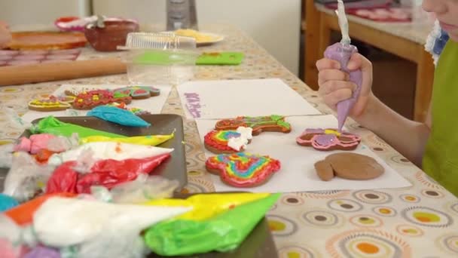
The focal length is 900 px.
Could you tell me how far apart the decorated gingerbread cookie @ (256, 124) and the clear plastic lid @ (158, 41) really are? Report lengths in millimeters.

510 millimeters

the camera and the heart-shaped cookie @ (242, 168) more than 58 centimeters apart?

yes

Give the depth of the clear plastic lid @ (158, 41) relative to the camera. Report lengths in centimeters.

169.3 centimeters

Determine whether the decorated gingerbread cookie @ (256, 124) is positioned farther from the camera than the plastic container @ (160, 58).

no

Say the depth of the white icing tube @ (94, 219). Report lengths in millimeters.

823 millimeters

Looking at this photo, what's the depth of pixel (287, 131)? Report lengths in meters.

1.240 meters

